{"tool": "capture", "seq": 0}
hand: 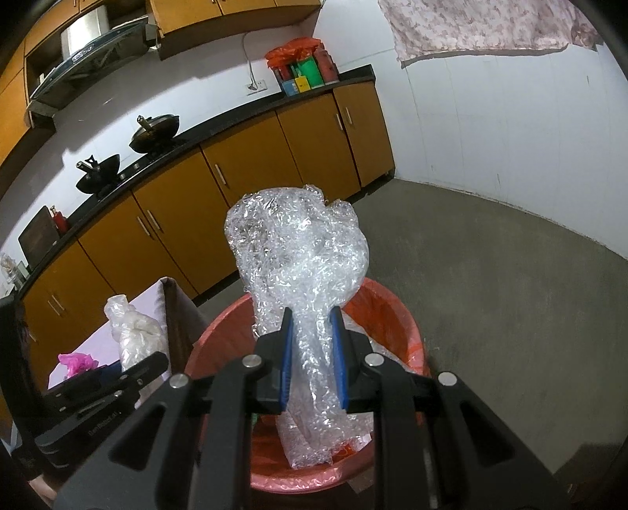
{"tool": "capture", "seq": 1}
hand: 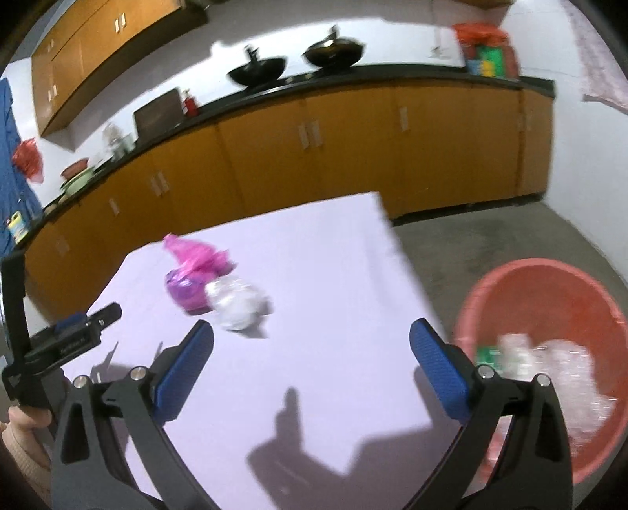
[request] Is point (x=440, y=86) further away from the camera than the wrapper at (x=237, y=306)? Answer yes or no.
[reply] Yes.
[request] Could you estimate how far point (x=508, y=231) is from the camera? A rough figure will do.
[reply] 94 cm.
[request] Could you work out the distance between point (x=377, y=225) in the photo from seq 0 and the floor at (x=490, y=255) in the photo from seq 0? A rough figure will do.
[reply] 62 cm.
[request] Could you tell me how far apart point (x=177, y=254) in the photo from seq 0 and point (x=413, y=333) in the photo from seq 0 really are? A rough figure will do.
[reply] 114 cm.
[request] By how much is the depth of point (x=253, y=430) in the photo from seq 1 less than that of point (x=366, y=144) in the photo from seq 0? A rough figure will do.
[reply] 125 cm.
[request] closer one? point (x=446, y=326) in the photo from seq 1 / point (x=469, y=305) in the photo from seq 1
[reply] Point (x=469, y=305) in the photo from seq 1.
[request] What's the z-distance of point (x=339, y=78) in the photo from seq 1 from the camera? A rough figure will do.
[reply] 76 cm.
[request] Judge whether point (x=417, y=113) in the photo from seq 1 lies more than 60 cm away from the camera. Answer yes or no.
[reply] Yes.
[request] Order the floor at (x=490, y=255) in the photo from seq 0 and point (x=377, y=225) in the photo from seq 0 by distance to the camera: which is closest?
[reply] The floor at (x=490, y=255) in the photo from seq 0.
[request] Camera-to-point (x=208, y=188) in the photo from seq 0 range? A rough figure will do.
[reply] 103 cm.
